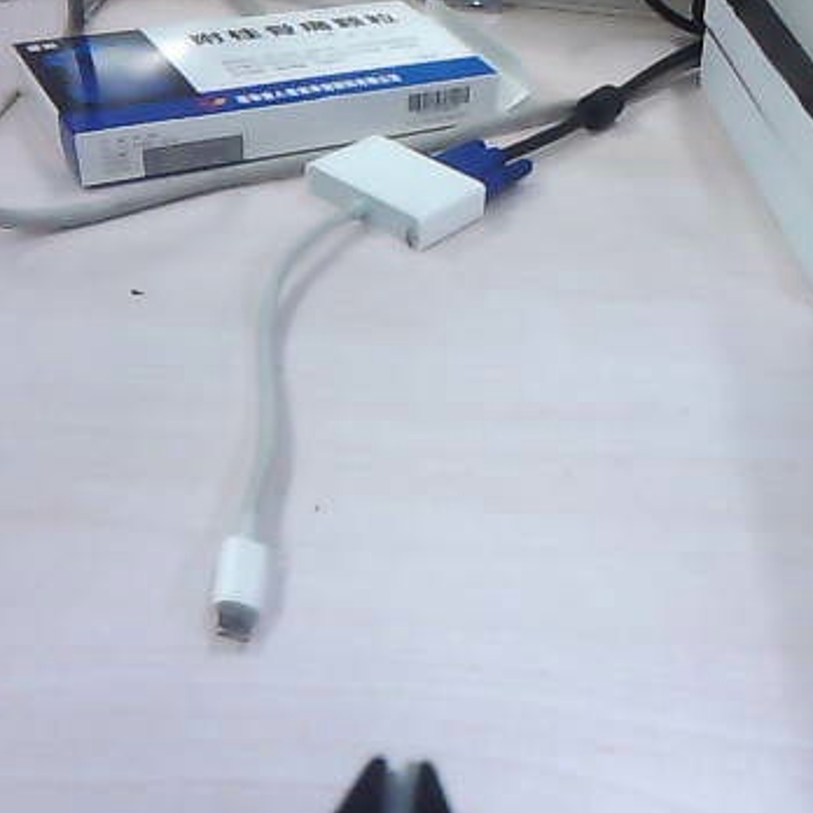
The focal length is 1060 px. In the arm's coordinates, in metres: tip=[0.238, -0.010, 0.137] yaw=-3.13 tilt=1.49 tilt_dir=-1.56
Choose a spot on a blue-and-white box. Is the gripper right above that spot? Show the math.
Blue-and-white box: pixel (260, 85)
Going straight down, the gripper lands: below the picture
Gap right in the picture ≈ -0.094 m
Gap up in the picture ≈ 0.371 m
Picture right, in the arm's axes = (cos(yaw), sin(yaw)) = (cos(-3.13), sin(-3.13)) = (-1.000, -0.012)
Picture up, in the arm's axes = (-sin(yaw), cos(yaw)) = (0.012, -1.000)
Move = gap right · picture right + gap up · picture up = -0.094 · (-1.000, -0.012) + 0.371 · (0.012, -1.000) = (0.098, -0.370) m
Goal = tip + move = (0.238, -0.010) + (0.098, -0.370) = (0.336, -0.380) m
Length of the move = √(0.098² + (-0.370)²) = 0.383 m
Lined up (within 0.02 m)? 0.383 ≥ 0.02, so no
